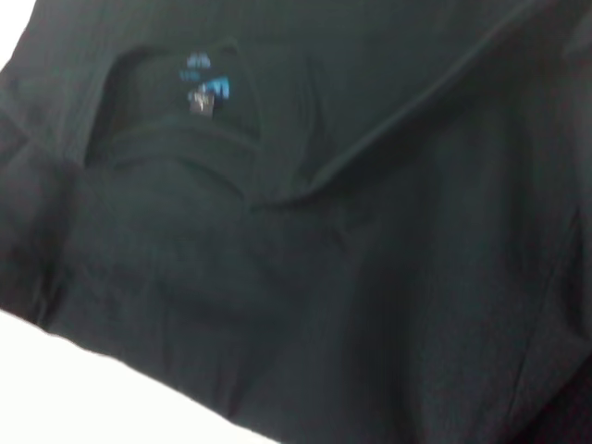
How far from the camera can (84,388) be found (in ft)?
1.11

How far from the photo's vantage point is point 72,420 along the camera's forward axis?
336 millimetres

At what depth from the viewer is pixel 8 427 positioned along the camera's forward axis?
370 millimetres

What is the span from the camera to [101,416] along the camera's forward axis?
0.32 metres

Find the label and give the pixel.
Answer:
(204, 85)

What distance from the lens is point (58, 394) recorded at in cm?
34.9

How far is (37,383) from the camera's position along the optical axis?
1.196ft
